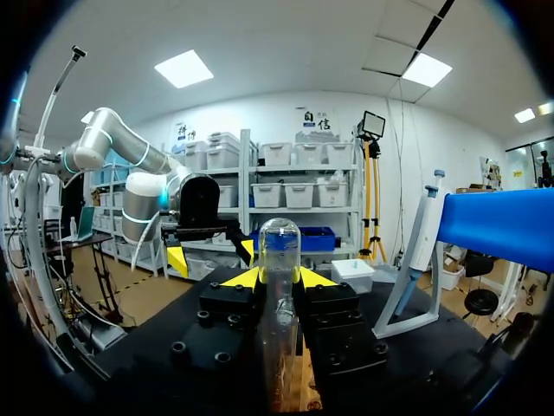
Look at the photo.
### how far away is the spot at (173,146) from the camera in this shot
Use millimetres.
roughly 2533 millimetres

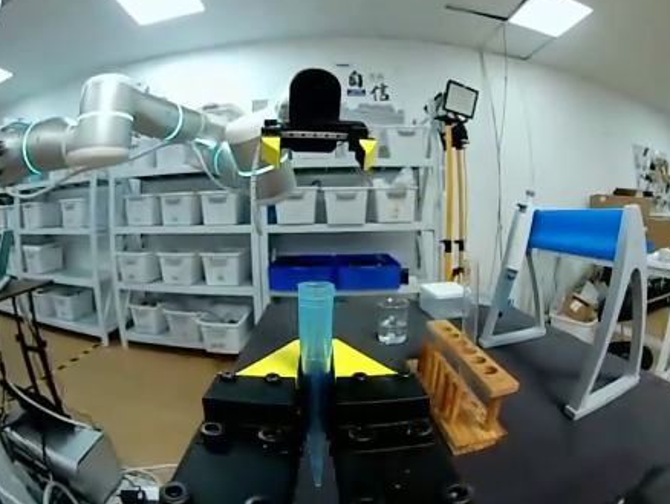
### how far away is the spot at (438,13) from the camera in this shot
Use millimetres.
roughly 1969 millimetres

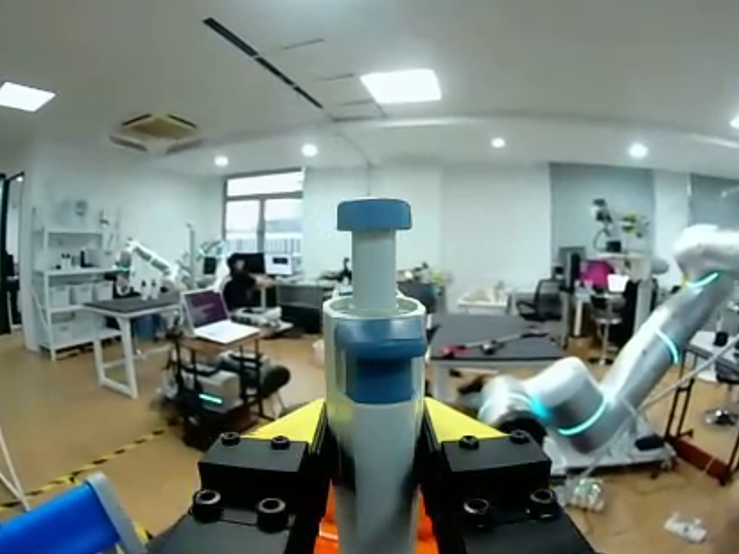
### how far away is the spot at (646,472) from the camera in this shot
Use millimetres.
roughly 1571 millimetres

